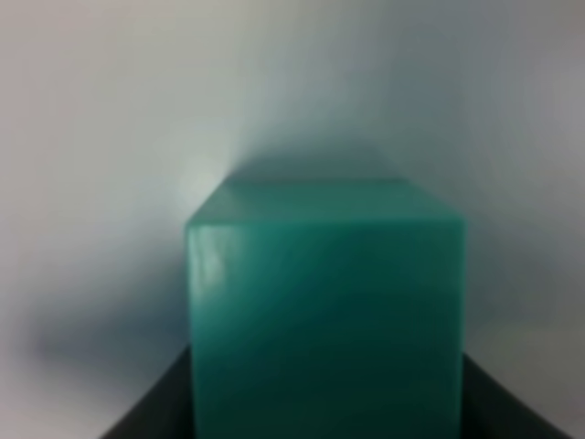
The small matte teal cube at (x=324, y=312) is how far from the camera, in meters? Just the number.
0.085
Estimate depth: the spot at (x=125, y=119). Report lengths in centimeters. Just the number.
11.2
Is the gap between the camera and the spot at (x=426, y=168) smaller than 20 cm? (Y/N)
Y
